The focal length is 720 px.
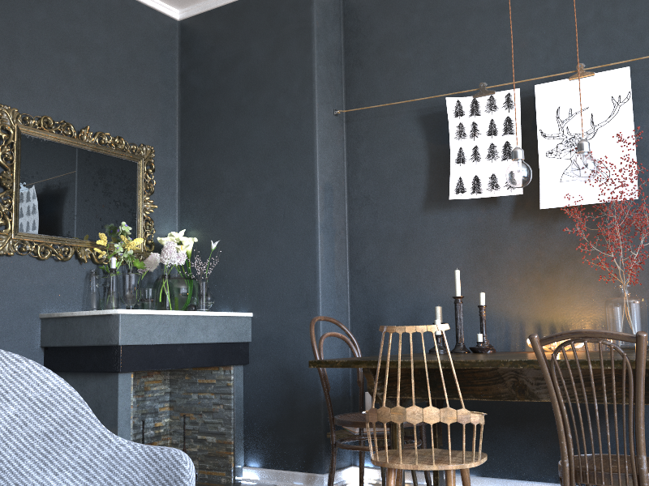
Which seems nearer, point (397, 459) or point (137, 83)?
point (397, 459)

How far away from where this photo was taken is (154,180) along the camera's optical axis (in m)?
4.49

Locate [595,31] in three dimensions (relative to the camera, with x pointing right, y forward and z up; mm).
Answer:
(1359, 3608, 1065)

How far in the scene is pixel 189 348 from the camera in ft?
12.6

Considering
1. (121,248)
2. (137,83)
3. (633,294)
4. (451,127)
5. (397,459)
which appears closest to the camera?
(397,459)

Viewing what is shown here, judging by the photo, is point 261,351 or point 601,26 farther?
point 261,351

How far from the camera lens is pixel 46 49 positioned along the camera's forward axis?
13.0ft

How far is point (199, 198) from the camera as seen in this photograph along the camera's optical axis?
4588 millimetres

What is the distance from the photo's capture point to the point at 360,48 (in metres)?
4.38

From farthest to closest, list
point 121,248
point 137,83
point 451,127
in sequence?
point 137,83, point 121,248, point 451,127

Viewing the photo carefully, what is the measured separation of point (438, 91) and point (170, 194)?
1817mm

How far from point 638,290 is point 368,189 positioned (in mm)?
1600

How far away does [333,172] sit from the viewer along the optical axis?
4234 millimetres

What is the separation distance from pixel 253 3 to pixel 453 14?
4.14ft

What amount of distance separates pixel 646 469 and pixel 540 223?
181cm

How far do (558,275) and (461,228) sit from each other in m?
0.59

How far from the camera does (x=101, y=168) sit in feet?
13.7

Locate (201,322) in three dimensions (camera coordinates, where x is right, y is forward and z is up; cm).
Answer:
(-67, 391, -43)

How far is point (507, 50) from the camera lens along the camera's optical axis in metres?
3.86

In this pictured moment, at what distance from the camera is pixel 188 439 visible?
4295 millimetres

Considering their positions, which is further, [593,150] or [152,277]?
[152,277]

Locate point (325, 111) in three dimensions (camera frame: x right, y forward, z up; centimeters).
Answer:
(1, 423, 77)

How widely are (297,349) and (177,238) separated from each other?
3.60 feet
